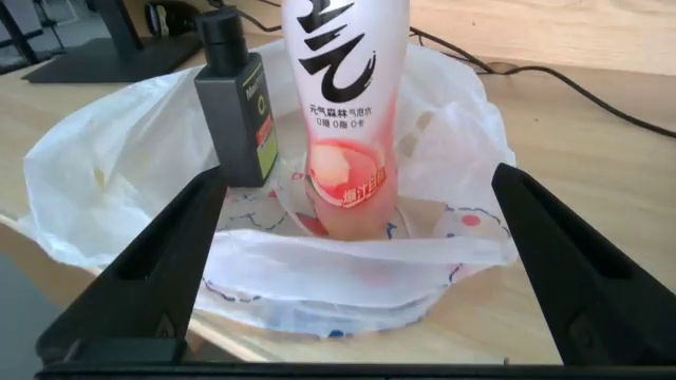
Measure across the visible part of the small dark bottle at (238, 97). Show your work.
True span ~ 5.4 cm
Edges: (201, 104), (268, 92)
Span in pixels = sqrt((268 - 201)**2 + (104 - 92)**2) = 68 px
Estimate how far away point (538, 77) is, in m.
0.395
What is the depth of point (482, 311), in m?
0.210
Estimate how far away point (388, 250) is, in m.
0.167
